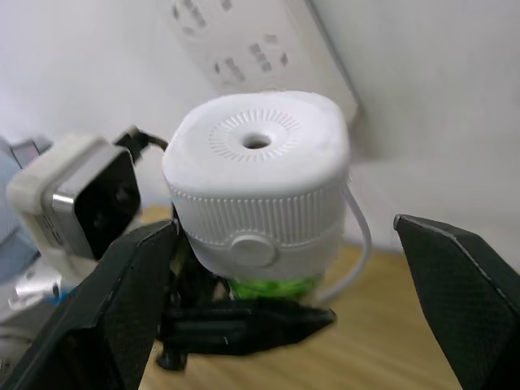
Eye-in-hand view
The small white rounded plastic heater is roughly 4.9 cm across.
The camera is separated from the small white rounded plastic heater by 8.7 cm.
